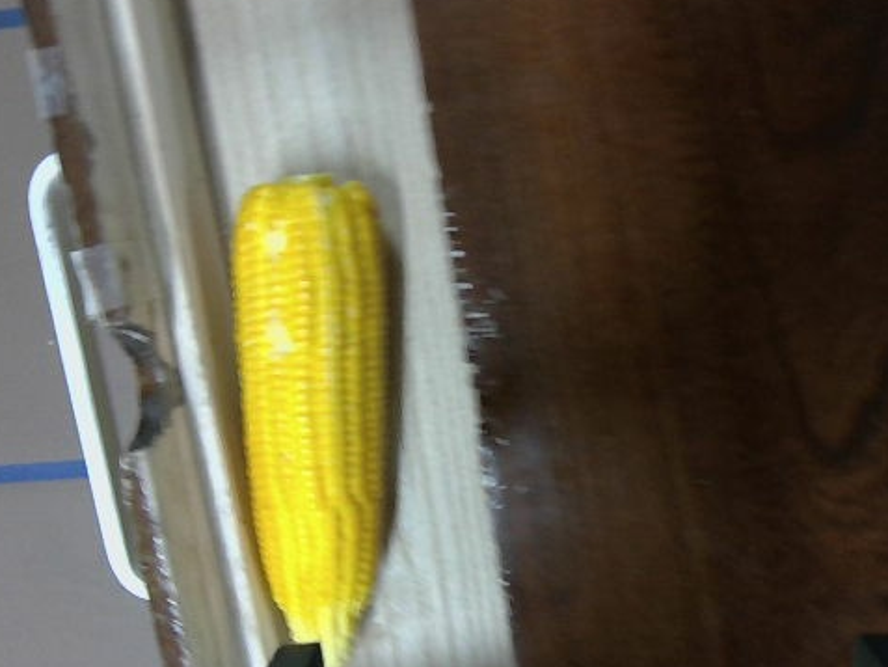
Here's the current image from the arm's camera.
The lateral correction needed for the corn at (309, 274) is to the left.
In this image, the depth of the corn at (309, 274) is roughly 284 mm.
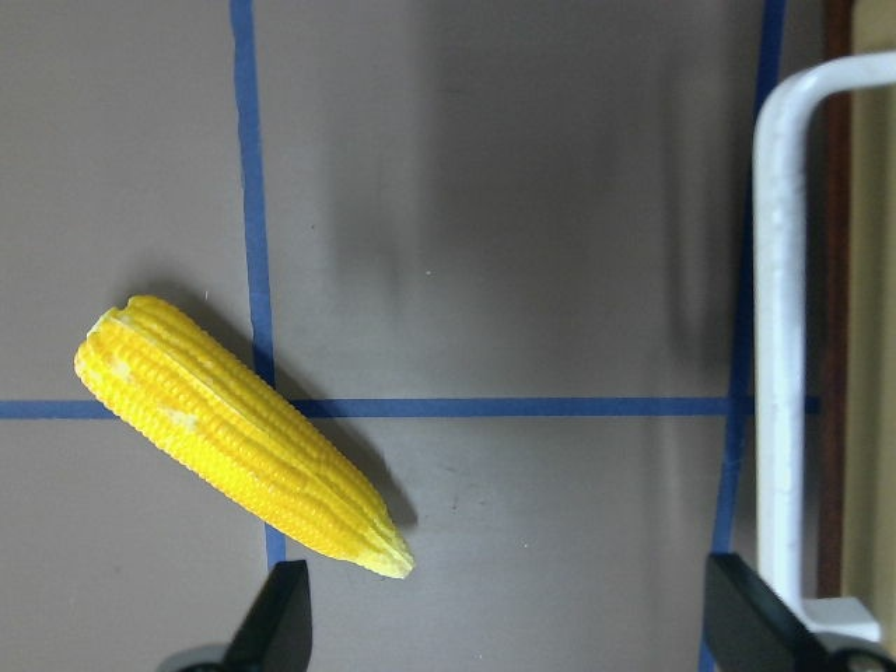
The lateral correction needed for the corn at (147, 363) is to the left.
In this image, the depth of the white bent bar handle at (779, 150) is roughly 165 mm.
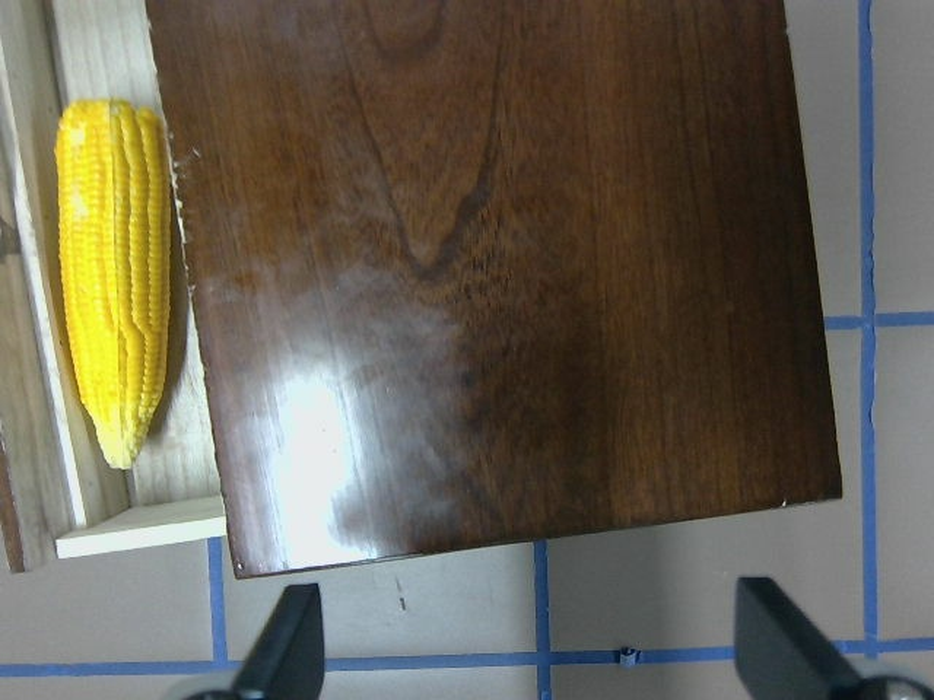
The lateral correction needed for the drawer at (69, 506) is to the left.
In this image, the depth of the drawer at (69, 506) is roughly 343 mm.
